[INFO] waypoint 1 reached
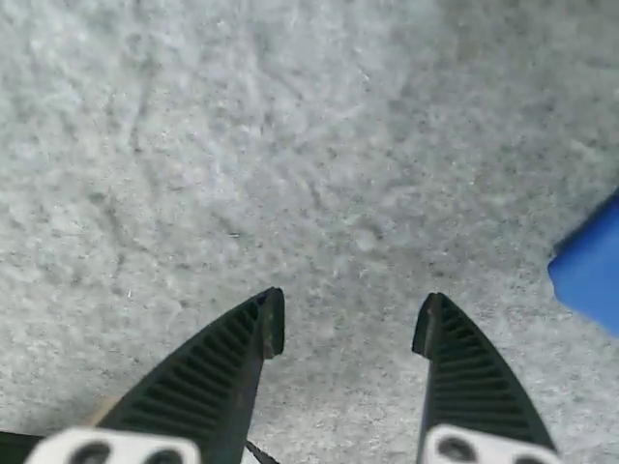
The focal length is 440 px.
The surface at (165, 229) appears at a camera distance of twenty centimetres.
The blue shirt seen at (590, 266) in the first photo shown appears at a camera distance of seventeen centimetres.
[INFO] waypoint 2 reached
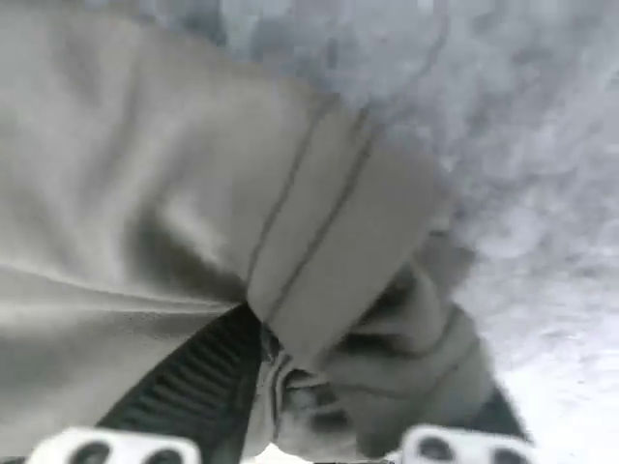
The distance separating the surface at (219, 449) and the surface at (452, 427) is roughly four centimetres.
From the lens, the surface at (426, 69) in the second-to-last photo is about sixteen centimetres away.
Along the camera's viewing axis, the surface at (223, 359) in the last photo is ten centimetres out.
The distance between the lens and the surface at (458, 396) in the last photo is nine centimetres.
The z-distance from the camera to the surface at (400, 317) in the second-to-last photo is twenty-two centimetres.
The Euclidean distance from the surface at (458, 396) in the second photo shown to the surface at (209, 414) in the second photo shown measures five centimetres.
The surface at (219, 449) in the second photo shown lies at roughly eight centimetres from the camera.
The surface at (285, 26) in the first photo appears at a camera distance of sixteen centimetres.
